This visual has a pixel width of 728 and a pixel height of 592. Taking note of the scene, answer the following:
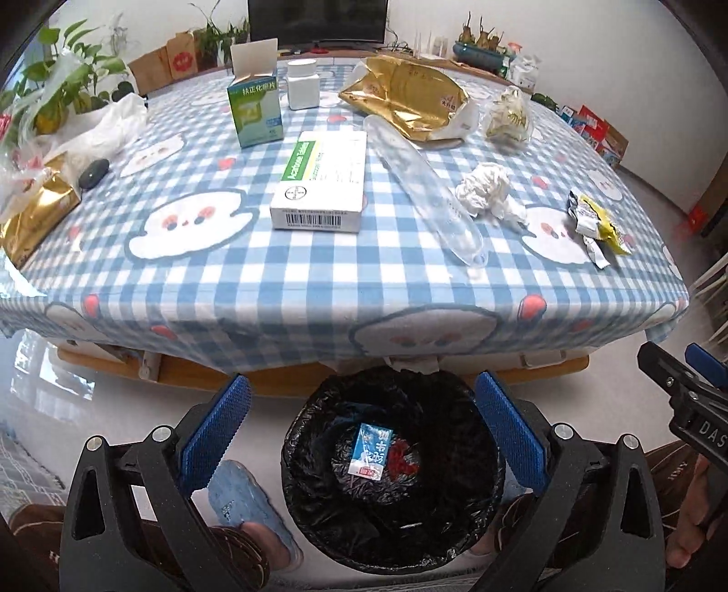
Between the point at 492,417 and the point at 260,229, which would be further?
the point at 260,229

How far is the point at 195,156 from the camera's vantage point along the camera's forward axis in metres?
0.246

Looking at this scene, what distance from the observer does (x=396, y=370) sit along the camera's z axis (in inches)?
13.33

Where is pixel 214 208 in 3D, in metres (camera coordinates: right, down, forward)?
(-0.122, -0.075, 0.200)

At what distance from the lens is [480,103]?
0.394 meters

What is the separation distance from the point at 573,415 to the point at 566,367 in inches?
10.06

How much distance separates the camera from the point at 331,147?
21.0 centimetres

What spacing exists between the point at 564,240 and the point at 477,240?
0.110 meters

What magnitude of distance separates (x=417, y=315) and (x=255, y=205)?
14.9 cm

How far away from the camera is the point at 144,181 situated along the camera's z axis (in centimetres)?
22.5

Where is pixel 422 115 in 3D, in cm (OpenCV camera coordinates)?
(7.3, -22.3, 28.2)

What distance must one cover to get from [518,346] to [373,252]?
154 mm

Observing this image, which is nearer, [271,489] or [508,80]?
[271,489]

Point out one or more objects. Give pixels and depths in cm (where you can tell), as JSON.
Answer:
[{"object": "bin", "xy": [391, 468], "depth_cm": 49.1}, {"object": "scrunched gold foil bag", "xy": [401, 102], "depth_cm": 29.1}, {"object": "clear crinkly bag", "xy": [507, 114]}, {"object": "upright green-and-white box", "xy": [255, 112], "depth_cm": 21.9}, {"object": "flat white medicine box", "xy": [321, 182], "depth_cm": 18.5}, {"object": "long clear plastic tube", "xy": [422, 182]}]

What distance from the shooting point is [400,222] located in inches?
7.89

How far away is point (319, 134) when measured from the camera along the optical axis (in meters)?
0.224

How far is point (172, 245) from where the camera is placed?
17.9 cm

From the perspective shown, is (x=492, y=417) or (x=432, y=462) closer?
(x=492, y=417)
